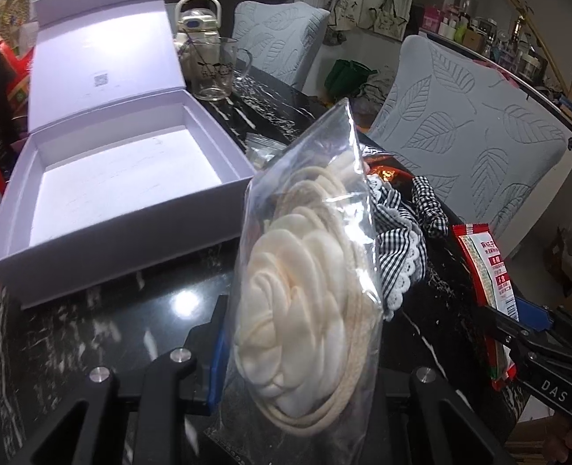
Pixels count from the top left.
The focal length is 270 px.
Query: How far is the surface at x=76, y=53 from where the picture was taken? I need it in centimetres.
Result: 23.1
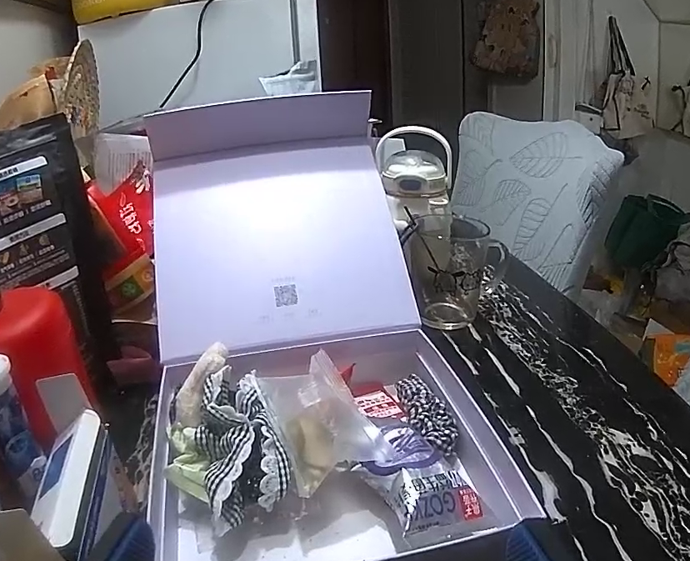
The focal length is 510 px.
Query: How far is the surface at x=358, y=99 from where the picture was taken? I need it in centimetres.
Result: 50.3
